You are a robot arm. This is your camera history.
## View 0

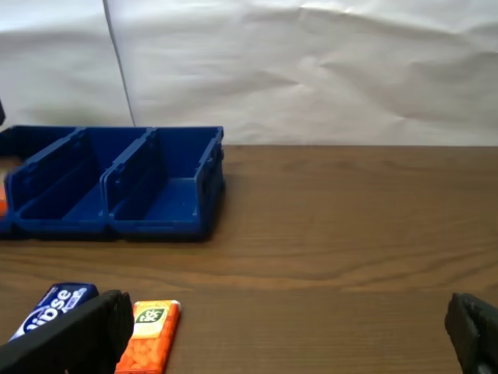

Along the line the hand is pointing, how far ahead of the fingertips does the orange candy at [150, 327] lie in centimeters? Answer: about 10.5 cm
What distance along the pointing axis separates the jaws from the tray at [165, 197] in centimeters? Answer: about 32.0 cm
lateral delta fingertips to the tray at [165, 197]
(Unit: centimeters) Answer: 17.7 cm to the left
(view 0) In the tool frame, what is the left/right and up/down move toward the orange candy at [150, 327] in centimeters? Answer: 11.3 cm to the left, 14.4 cm down
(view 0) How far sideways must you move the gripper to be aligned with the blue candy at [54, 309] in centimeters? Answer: 18.7 cm to the left
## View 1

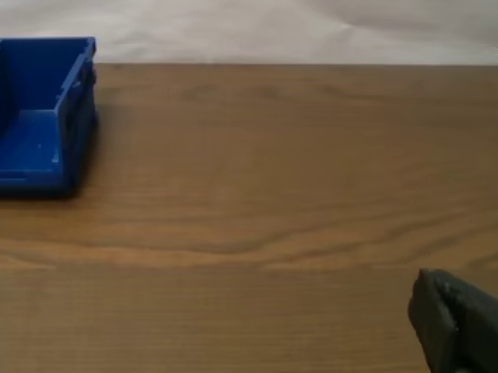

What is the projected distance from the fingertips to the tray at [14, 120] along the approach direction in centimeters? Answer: about 35.0 cm
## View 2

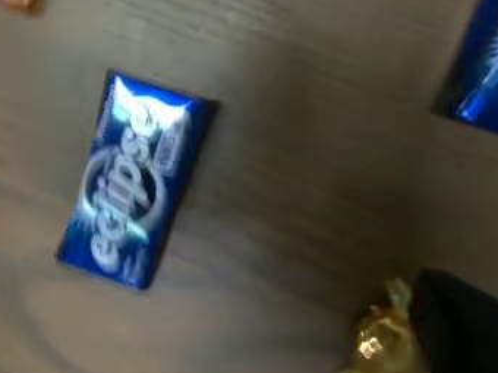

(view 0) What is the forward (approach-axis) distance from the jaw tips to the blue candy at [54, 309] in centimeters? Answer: about 11.0 cm
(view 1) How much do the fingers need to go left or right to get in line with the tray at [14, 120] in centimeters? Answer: 18.8 cm to the left
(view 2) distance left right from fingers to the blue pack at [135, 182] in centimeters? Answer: 2.3 cm to the left
